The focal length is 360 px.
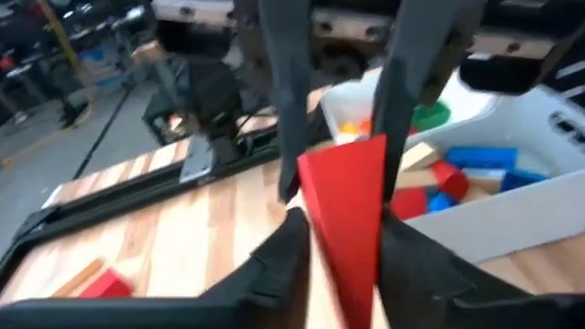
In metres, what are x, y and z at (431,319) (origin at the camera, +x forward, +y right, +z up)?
(0.064, 0.026, -0.029)

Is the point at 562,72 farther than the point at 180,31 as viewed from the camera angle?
Yes

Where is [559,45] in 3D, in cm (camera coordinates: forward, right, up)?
(14.1, 11.1, 4.9)

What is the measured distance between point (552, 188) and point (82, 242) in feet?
1.96

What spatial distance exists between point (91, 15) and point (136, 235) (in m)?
3.96

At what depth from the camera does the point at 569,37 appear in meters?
0.14

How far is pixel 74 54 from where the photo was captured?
3823 mm

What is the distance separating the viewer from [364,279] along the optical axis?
94mm

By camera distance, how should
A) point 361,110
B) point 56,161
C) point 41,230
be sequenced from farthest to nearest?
1. point 56,161
2. point 41,230
3. point 361,110

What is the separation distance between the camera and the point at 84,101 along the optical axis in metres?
4.13

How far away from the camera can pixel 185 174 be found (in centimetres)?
55.8

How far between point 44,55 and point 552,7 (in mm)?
4693

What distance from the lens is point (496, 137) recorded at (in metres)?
0.37

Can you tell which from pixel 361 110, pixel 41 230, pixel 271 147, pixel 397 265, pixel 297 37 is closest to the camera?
pixel 397 265

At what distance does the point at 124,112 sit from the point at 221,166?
3679 millimetres

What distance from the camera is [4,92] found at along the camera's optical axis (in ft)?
12.99

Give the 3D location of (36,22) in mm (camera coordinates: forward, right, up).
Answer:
(3628, -2568, 1427)

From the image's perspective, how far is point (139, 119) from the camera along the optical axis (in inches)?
135.08

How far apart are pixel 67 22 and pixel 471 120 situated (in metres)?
4.33

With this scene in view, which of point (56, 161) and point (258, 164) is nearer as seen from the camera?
point (258, 164)

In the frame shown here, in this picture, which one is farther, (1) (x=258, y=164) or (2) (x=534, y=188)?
(1) (x=258, y=164)

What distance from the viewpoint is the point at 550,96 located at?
0.32 meters

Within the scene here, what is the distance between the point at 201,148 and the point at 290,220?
533 mm
